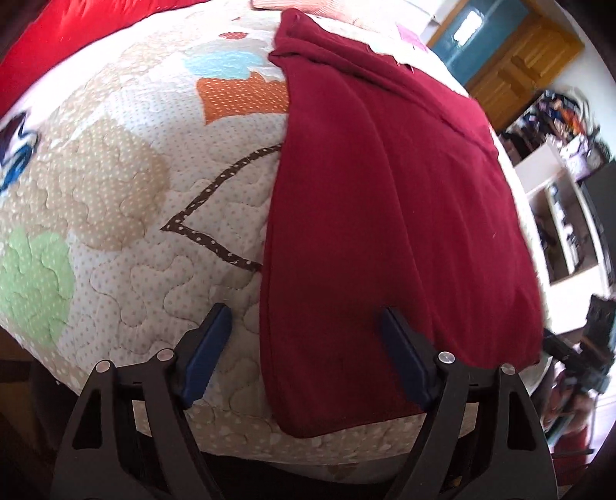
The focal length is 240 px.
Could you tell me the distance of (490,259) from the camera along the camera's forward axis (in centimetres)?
18.8

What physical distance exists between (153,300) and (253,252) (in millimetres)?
61

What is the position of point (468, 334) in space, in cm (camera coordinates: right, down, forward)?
(13.2, 6.7, 14.9)

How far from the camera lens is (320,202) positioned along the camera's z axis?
0.481ft

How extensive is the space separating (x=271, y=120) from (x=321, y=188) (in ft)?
0.254

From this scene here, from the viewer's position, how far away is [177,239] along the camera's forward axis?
116 millimetres

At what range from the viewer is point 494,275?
0.597 ft

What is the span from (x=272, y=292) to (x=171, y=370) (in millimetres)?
66

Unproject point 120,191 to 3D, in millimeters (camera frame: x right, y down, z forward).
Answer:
(-118, -39, 114)

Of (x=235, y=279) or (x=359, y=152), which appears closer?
(x=235, y=279)

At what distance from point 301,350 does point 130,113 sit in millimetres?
226

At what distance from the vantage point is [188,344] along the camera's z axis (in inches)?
3.04

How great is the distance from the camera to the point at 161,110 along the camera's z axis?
0.145 m

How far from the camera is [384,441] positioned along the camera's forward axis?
0.350 ft

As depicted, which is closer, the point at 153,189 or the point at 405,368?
the point at 405,368

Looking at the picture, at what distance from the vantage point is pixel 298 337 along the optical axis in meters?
0.116

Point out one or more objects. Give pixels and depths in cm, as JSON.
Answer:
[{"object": "dark red garment", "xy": [385, 215], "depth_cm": 15.1}, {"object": "quilt", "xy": [127, 200], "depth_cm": 11.4}]

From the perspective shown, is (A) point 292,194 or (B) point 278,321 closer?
(B) point 278,321
